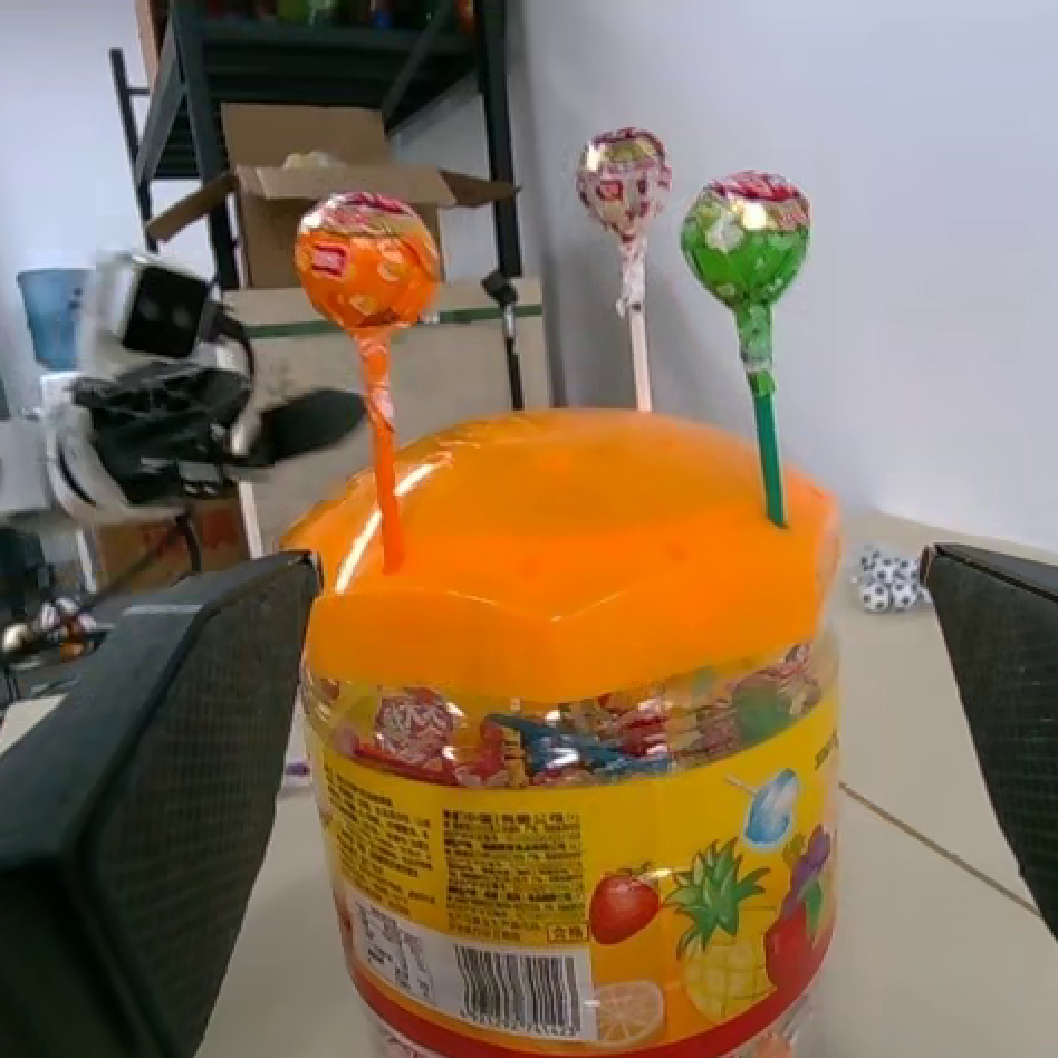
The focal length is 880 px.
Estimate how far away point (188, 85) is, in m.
1.22
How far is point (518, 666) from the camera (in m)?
0.17
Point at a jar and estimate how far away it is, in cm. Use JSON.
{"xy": [574, 715], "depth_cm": 17.1}
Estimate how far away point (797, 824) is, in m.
0.19
